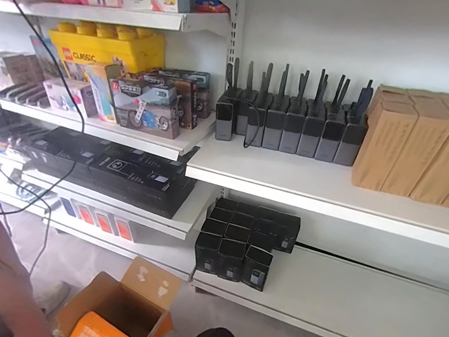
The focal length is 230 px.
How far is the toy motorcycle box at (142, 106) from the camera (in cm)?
69.8
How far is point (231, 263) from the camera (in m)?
0.932
